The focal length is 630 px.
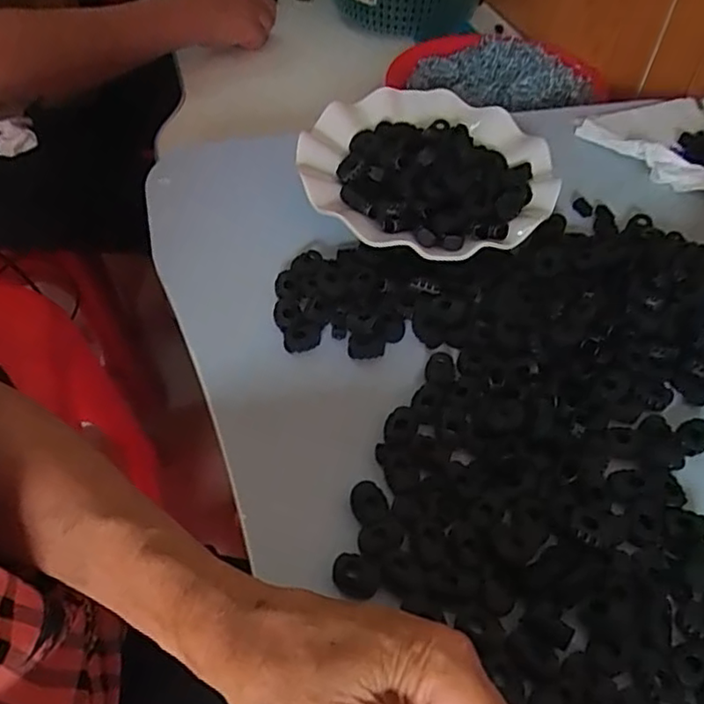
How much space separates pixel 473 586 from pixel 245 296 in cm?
36.8

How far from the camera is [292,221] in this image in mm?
490

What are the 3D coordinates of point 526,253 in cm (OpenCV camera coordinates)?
(11.4, -6.5, 40.8)

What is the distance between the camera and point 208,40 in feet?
2.506

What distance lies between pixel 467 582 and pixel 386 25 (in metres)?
0.746

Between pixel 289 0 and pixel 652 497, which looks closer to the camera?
pixel 652 497

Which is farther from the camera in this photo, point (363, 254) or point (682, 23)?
point (682, 23)

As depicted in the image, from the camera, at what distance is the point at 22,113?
729 mm

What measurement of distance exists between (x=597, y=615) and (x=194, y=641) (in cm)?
17.0

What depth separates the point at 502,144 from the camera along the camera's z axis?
0.480 metres

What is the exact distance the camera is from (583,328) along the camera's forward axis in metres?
0.361

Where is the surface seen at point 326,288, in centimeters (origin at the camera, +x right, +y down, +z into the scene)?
(-1.6, -3.9, 38.2)

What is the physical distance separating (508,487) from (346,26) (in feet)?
2.474

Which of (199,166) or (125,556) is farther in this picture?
(199,166)

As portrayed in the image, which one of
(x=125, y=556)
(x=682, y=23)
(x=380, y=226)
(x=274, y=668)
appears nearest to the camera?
(x=274, y=668)

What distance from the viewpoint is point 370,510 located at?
300mm

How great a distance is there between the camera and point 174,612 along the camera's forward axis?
221 millimetres

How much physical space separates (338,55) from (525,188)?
59.9 centimetres

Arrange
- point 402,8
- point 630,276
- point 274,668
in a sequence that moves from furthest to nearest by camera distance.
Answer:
point 402,8 > point 630,276 > point 274,668

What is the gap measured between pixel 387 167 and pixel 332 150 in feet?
0.222

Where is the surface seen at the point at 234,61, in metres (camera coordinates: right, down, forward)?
(-0.143, -0.354, 0.762)

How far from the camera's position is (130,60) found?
29.32 inches

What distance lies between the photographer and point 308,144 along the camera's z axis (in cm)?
46.9
